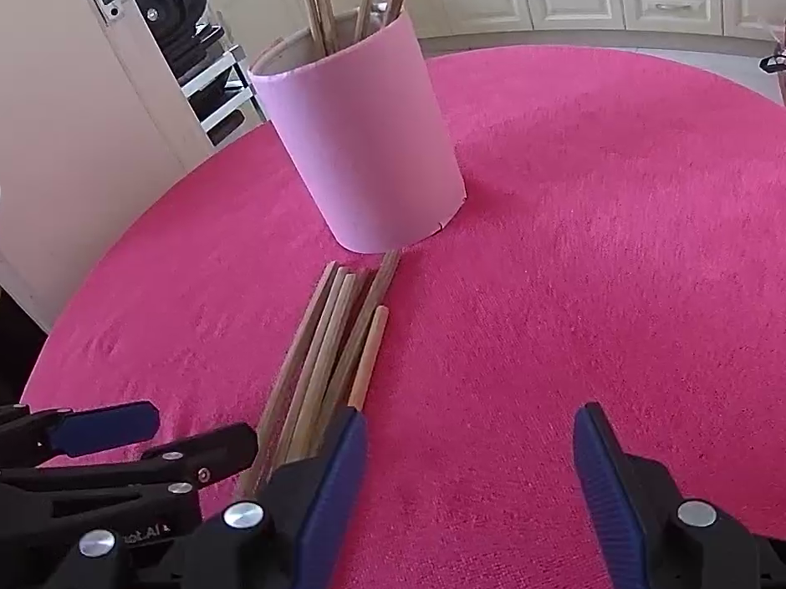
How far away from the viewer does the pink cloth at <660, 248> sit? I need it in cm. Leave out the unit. 21.8
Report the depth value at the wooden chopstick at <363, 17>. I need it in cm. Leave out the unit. 21.6
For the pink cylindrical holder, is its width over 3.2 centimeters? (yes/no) Yes.
